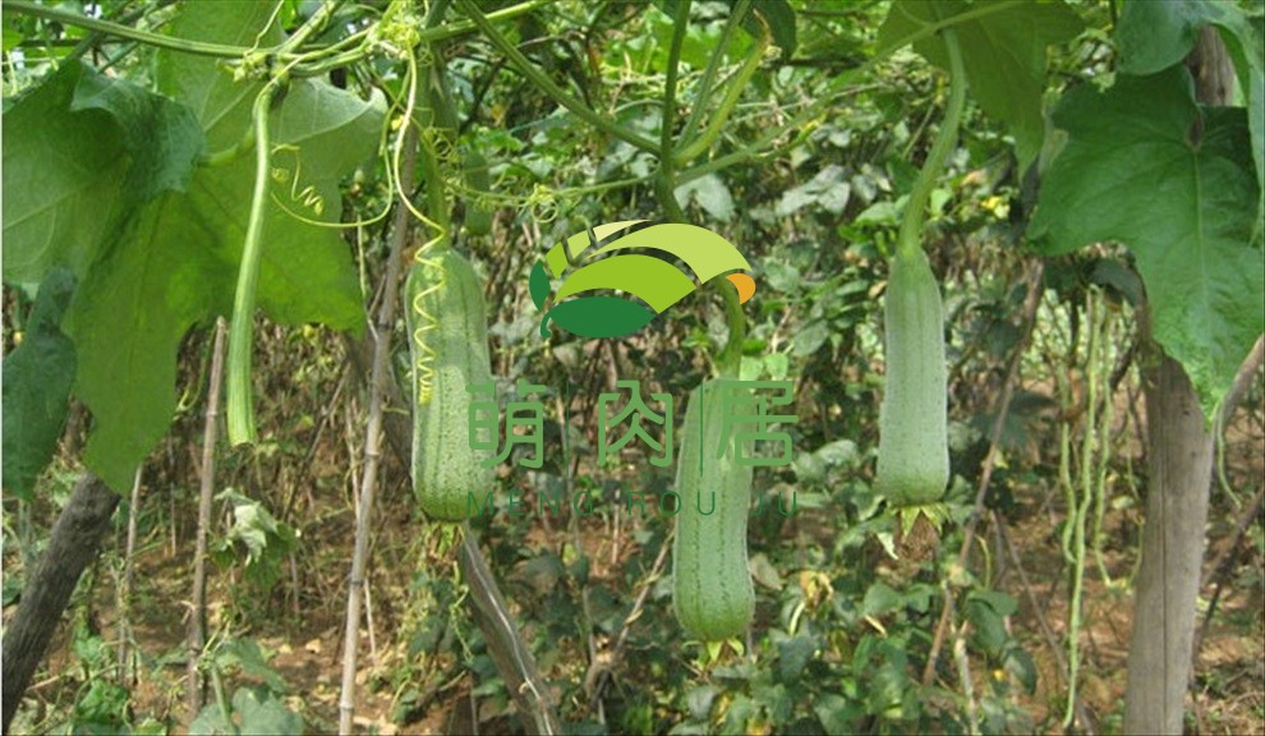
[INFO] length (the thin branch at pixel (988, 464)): 2 feet
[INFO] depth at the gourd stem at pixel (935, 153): 5 feet
